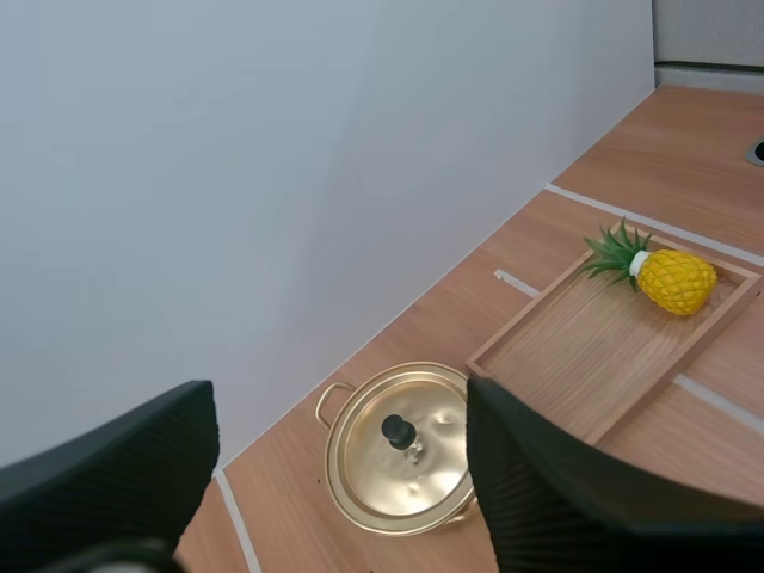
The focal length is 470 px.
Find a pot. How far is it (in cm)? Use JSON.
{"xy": [406, 458], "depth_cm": 42.2}
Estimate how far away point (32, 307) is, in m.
0.402
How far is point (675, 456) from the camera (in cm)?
40.0
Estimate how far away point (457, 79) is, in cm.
53.3
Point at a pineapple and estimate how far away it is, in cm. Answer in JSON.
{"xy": [675, 281], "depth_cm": 44.1}
